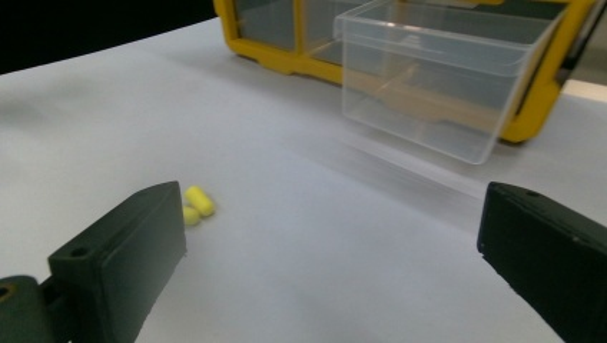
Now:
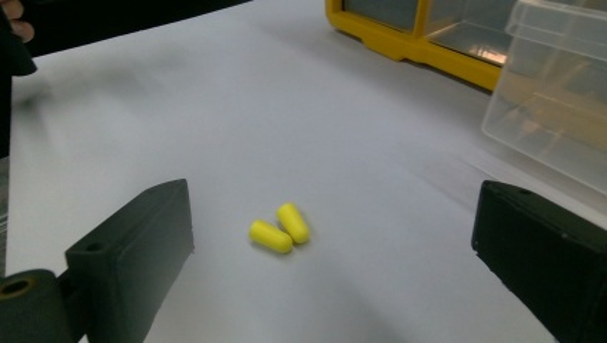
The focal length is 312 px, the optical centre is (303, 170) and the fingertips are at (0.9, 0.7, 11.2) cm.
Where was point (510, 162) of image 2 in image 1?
[372, 138]
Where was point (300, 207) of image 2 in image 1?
[206, 191]
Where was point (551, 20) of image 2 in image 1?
[371, 31]
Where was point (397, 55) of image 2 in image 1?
[286, 70]
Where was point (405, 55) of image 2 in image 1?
[293, 69]
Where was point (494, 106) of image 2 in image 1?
[347, 96]
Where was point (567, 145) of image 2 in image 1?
[410, 121]
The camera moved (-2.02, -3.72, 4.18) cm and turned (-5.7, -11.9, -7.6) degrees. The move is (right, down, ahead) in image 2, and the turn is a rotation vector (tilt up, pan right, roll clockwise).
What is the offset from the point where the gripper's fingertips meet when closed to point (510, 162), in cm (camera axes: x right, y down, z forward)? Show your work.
In image 1: (372, 138)
Lens distortion: small
With the camera's turn undone = (372, 138) rotated by (5.7, 11.9, 7.6) degrees = (452, 117)
Parallax in x = 452 - 510 = -58 px
Pixels from centre = 452 - 303 = 149 px
Depth = (focal length * move right - pixels from centre * move ahead) / parallax = (312 * (-2.02) - 149 * 4.18) / (-58) = (-630.24 - 622.82) / (-58) = -1253.06 / (-58) = 21.6 cm
Right of the camera ≈ 14.5 cm
Down from the camera ≈ -0.6 cm
From the fingertips = (right, down, depth) - fingertips = (14.5, -0.6, 21.6) - (0.9, 0.7, 11.2) = (13.6, -1.3, 10.4) cm
Between the fingers? no
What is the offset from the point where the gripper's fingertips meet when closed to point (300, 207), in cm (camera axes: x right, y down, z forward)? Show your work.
In image 1: (206, 191)
Lens distortion: small
With the camera's turn undone = (206, 191) rotated by (5.7, 11.9, 7.6) degrees = (274, 151)
Parallax in y = 151 - 207 = -56 px
Pixels from centre = 151 - 170 = -19 px
Depth = (focal length * move down - pixels from centre * move ahead) / parallax = (312 * (-3.72) - (-19) * 4.18) / (-56) = (-1160.64 - (-79.42)) / (-56) = -1081.22 / (-56) = 19.3 cm
Right of the camera = (x - centre x) * depth / focal length = (300 - 303) * 19.3 / 312 = -0.2 cm
Down from the camera = (y - centre y) * depth / focal length = (207 - 170) * 19.3 / 312 = 2.3 cm
From the fingertips = (right, down, depth) - fingertips = (-0.2, 2.3, 19.3) - (0.9, 0.7, 11.2) = (-1.1, 1.6, 8.1) cm
Between the fingers? no
